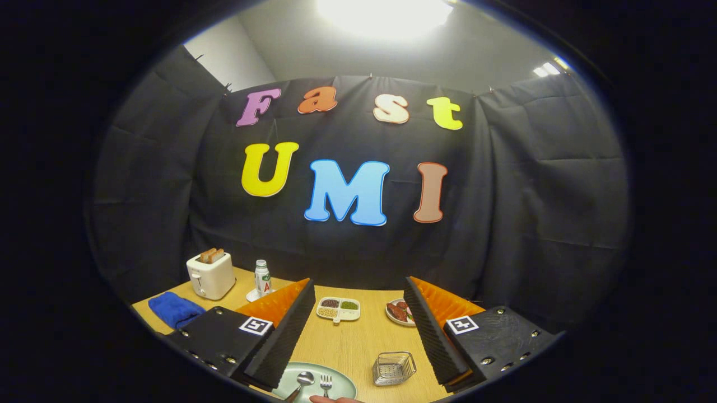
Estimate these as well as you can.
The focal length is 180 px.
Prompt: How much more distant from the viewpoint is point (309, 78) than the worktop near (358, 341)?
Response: 26.8 centimetres

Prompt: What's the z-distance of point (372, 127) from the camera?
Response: 69.8 centimetres

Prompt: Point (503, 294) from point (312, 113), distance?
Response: 124.4 centimetres

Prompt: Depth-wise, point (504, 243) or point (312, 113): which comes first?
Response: point (504, 243)

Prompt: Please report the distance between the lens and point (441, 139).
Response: 70.0 centimetres

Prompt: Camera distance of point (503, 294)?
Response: 53.5 centimetres

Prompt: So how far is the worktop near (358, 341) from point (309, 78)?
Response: 126.0 centimetres

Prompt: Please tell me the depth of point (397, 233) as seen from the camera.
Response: 73.1 centimetres

